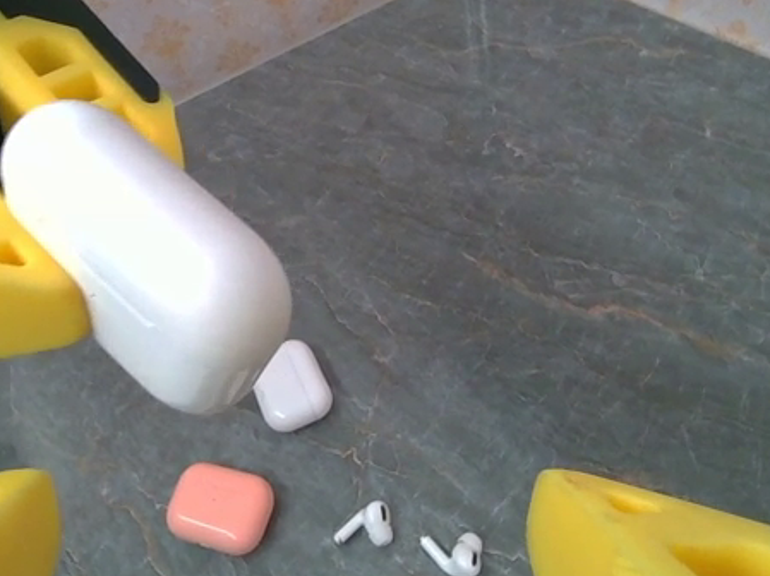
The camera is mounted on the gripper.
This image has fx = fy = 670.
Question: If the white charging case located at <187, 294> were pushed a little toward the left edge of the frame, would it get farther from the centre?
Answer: yes

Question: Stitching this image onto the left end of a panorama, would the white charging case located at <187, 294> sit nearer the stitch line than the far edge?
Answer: no

